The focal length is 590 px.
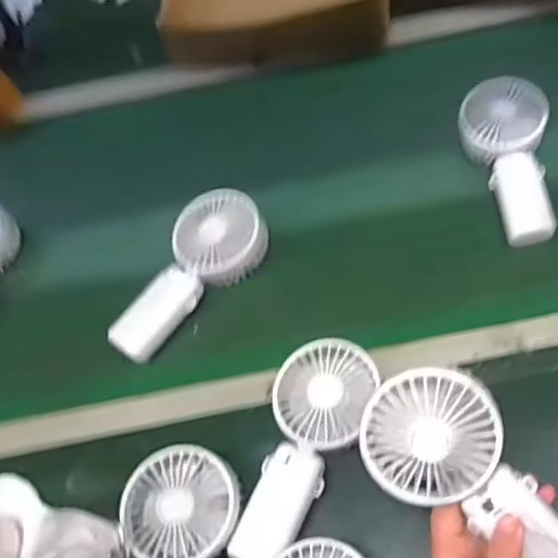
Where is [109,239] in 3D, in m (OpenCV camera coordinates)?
(-0.185, -0.039, 0.765)

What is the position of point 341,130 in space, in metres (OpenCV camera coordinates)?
(0.102, -0.206, 0.867)

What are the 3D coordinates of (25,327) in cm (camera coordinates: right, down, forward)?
(-25.7, 5.9, 70.7)

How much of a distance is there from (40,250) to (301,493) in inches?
16.91

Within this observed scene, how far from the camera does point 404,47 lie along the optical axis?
2.673ft

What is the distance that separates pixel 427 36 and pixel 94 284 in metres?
0.523

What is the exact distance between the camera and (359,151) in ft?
2.878

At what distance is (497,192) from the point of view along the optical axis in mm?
563

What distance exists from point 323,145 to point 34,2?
0.434 m

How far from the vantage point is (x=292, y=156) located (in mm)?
870

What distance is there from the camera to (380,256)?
641 millimetres

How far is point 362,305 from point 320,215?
0.115 meters

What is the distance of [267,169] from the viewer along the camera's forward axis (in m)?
0.863

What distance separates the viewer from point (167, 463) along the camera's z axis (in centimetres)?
47.6

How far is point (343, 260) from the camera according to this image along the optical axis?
64.5 centimetres

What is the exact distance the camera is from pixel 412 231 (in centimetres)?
63.9
